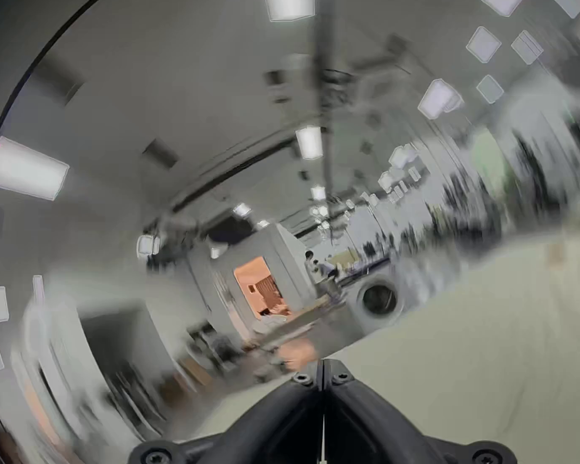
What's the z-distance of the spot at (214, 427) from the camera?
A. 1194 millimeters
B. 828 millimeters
B.
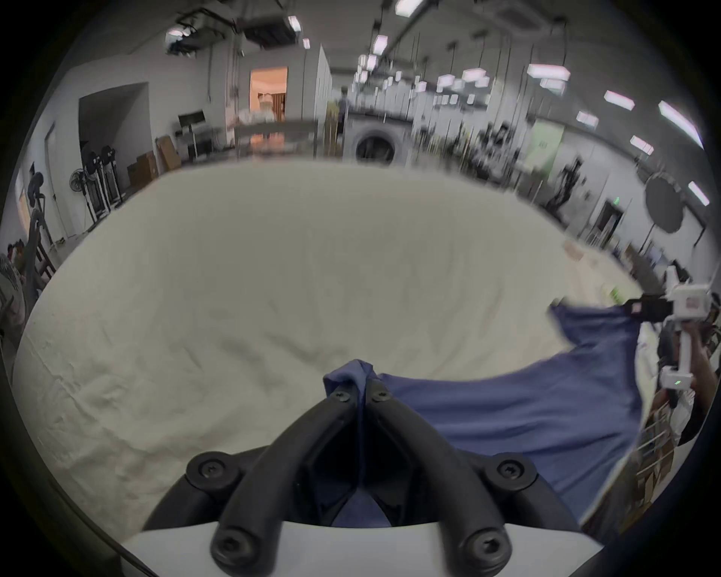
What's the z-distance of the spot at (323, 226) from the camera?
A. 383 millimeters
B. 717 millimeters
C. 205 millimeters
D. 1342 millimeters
A.
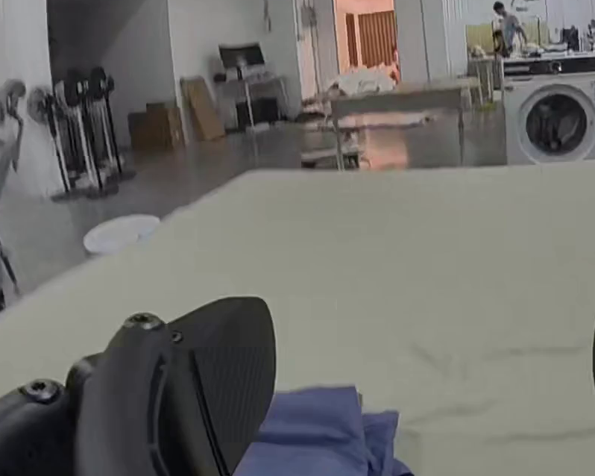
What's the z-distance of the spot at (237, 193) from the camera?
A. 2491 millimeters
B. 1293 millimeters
B.
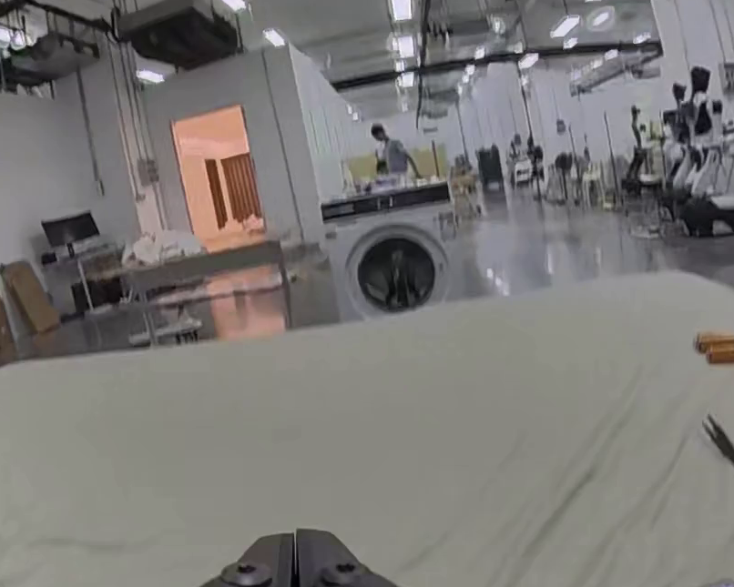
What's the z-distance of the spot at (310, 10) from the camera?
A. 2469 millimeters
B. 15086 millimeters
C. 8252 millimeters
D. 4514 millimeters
C.
